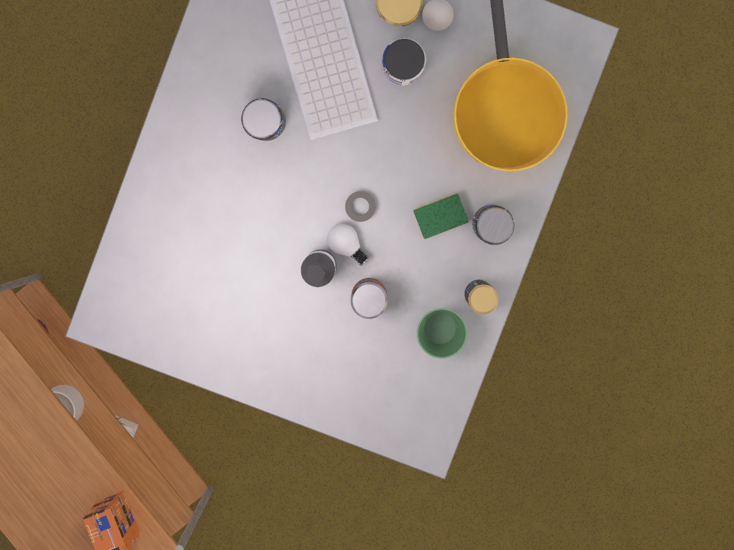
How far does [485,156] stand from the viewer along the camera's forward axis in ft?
9.871

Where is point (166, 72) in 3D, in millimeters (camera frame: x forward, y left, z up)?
(3005, 368, 371)

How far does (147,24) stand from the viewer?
388.9 centimetres

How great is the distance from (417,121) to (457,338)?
40.5cm

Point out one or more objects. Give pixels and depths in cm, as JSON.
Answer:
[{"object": "bulb", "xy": [345, 242], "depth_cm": 296.9}, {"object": "jar", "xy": [404, 61], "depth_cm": 285.1}]

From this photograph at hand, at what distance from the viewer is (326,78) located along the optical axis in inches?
117.63

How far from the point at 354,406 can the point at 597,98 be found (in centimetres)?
122.2

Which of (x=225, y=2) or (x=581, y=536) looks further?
(x=581, y=536)

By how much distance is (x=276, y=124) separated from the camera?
2.875m

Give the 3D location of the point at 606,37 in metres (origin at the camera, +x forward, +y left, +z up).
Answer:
(2.998, -0.439, 0.434)

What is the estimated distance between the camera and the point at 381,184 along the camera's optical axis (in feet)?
9.898

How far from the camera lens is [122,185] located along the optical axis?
301.9 centimetres

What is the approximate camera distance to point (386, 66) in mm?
2852

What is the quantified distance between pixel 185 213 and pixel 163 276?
125mm

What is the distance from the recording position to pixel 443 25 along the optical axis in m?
2.953

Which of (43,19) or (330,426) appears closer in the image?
(330,426)

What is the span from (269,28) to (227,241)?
1.308 feet

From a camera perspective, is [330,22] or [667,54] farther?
[667,54]
